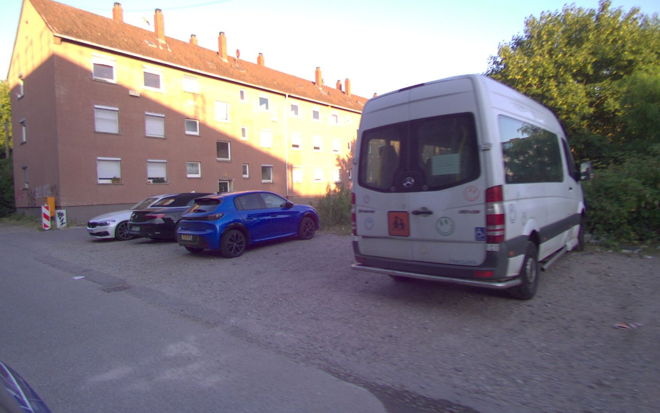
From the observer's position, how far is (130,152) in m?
21.2

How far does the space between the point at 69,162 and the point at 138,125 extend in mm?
4310

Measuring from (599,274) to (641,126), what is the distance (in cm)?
1268

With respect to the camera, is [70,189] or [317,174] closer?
[70,189]

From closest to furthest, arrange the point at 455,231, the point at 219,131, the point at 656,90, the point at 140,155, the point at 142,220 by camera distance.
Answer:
the point at 455,231 < the point at 142,220 < the point at 656,90 < the point at 140,155 < the point at 219,131

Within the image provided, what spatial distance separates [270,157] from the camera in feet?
97.8

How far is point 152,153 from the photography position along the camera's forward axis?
72.6 feet

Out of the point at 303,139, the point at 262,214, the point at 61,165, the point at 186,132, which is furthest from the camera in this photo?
the point at 303,139

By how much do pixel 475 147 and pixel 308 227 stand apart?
6.91 metres

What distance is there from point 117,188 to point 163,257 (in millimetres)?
14231

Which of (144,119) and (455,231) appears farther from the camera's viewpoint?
(144,119)

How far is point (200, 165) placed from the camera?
24.9m

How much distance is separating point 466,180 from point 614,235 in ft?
19.6

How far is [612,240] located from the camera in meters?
7.76

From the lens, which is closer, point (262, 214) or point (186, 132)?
point (262, 214)

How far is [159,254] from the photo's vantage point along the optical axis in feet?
30.8

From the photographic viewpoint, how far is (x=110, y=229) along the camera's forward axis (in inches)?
472

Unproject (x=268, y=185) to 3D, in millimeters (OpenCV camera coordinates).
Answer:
(-4938, -1636, 29545)

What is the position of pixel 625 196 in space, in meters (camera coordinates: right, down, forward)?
(6.39, -0.22, 8.44)

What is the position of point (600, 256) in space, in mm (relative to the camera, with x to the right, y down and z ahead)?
(4786, 864, 6905)

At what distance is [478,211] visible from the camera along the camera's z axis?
393cm

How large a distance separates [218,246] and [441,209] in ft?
17.5

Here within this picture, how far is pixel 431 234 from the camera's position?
166 inches
